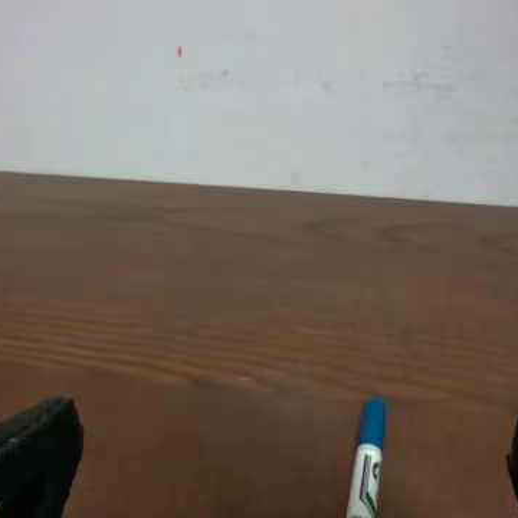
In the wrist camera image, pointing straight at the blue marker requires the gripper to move down.
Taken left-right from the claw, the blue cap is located 53 millimetres right.
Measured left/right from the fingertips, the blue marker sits 44 millimetres right.
